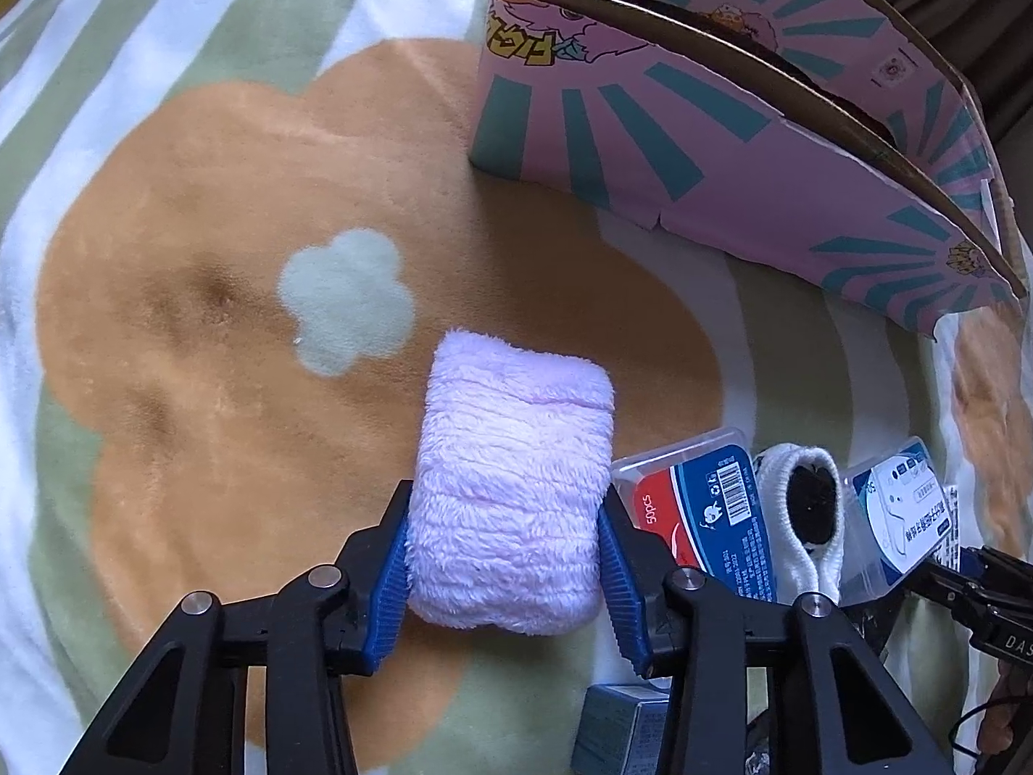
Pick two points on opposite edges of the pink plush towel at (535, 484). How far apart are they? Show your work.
Physical span ≈ 4.2 cm
Opposite edges: (415, 476), (604, 490)
Span in pixels = √((604 - 415)² + (490 - 476)²) = 190 px
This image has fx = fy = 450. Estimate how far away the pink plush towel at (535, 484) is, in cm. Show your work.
Distance = focal length · physical span / span in pixels = 450 · 4.2 / 190 = 9.9 cm
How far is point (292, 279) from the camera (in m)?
0.112
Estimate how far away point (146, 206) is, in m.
0.103
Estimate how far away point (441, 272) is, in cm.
12.5
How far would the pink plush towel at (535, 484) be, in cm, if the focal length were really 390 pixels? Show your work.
Distance = focal length · physical span / span in pixels = 390 · 4.2 / 190 = 8.6 cm
